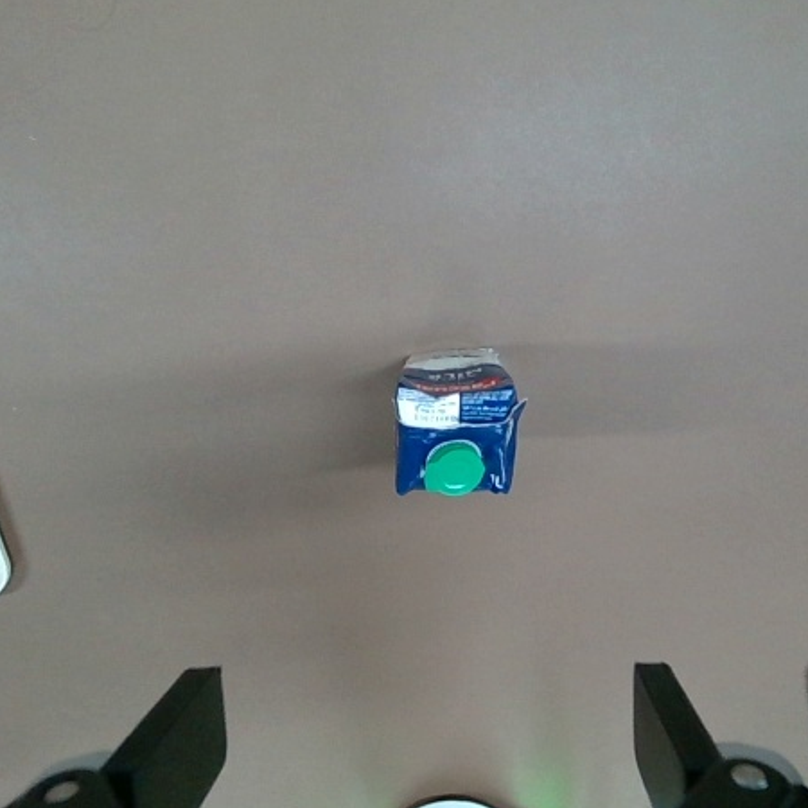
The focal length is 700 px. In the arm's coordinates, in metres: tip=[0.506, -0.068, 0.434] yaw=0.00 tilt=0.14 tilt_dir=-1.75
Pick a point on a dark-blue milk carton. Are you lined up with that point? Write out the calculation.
Dark-blue milk carton: at (460, 406)
Going straight down, the gripper lands at: (461, 425)
Error right in the image ≈ 0.000 m
Error up in the image ≈ 0.010 m
Image right, in the arm's axes = (cos(yaw), sin(yaw)) = (cos(0.00), sin(0.00)) = (1.000, 0.000)
Image up, in the arm's axes = (-sin(yaw), cos(yaw)) = (0.000, 1.000)
Move = error right × image right + error up × image up = 0.000 × (1.000, 0.000) + 0.010 × (0.000, 1.000) = (0.000, 0.010) m
New position = tip + move = (0.506, -0.068) + (0.000, 0.010) = (0.506, -0.058) m
Length of the move = √(0.000² + 0.010²) = 0.010 m
Lined up (within 0.02 m)? 0.010 < 0.02, so yes
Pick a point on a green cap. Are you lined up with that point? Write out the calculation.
Green cap: at (456, 465)
Going straight down, the gripper lands at: (461, 425)
Error right in the image ≈ -0.002 m
Error up in the image ≈ -0.023 m
Image right, in the arm's axes = (cos(yaw), sin(yaw)) = (cos(0.00), sin(0.00)) = (1.000, 0.000)
Image up, in the arm's axes = (-sin(yaw), cos(yaw)) = (0.000, 1.000)
Move = error right × image right + error up × image up = -0.002 × (1.000, 0.000) + (-0.023) × (0.000, 1.000) = (-0.002, -0.023) m
New position = tip + move = (0.506, -0.068) + (-0.002, -0.023) = (0.504, -0.091) m
Length of the move = √((-0.002)² + (-0.023)²) = 0.023 m
Lined up (within 0.02 m)? 0.023 ≥ 0.02, so no
